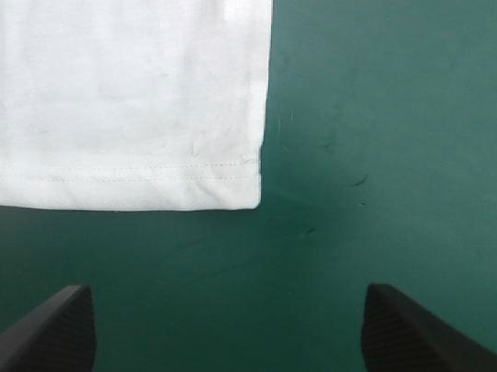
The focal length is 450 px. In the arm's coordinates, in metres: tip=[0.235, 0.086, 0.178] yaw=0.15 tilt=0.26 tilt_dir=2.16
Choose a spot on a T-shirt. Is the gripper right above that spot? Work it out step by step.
T-shirt: pixel (93, 90)
Spot straight below the gripper: (245, 238)
Gap right in the image ≈ -0.074 m
Gap up in the image ≈ 0.070 m
Image right, in the arm's axes = (cos(yaw), sin(yaw)) = (cos(0.15), sin(0.15)) = (0.989, 0.149)
Image up, in the arm's axes = (-sin(yaw), cos(yaw)) = (-0.149, 0.989)
Move = gap right × image right + gap up × image up = -0.074 × (0.989, 0.149) + 0.070 × (-0.149, 0.989) = (-0.084, 0.058) m
Target = tip + move = (0.235, 0.086) + (-0.084, 0.058) = (0.151, 0.144) m
Distance to move = √((-0.084)² + 0.058²) = 0.102 m
Lined up (within 0.02 m)? 0.102 ≥ 0.02, so no
